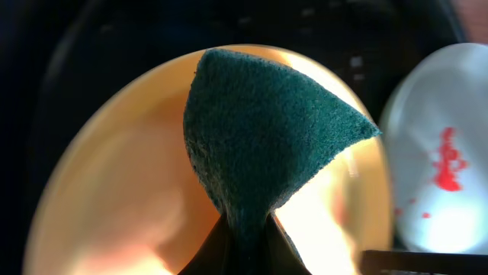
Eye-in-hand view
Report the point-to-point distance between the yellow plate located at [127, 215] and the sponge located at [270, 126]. Approximately 3.2 inches
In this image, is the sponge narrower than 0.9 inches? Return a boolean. False
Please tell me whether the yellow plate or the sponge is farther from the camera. The yellow plate
